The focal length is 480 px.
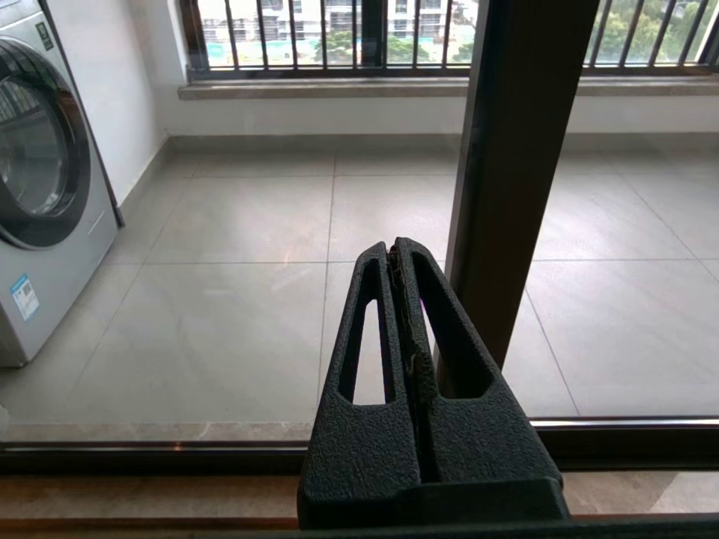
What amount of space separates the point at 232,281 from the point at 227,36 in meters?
1.207

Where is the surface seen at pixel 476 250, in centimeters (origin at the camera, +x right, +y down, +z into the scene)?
(16.2, -2.7, 68.2)

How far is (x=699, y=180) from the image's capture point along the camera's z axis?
194.5 cm

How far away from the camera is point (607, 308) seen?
1.439 metres

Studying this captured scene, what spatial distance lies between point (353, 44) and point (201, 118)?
0.761 meters

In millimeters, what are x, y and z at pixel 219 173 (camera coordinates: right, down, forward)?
(-612, -416, 2076)

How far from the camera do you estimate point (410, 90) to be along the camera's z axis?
2097mm

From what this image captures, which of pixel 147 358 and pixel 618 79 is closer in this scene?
pixel 147 358

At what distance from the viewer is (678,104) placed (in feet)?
6.798

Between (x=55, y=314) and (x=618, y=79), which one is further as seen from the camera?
(x=618, y=79)

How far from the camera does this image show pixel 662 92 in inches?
80.24

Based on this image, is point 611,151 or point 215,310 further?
point 611,151

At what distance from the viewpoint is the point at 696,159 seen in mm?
2042

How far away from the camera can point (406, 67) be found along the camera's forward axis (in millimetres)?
2150

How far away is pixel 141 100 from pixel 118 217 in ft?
1.819

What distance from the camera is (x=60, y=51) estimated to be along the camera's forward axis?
51.72 inches

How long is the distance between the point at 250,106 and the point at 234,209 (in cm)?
57.9
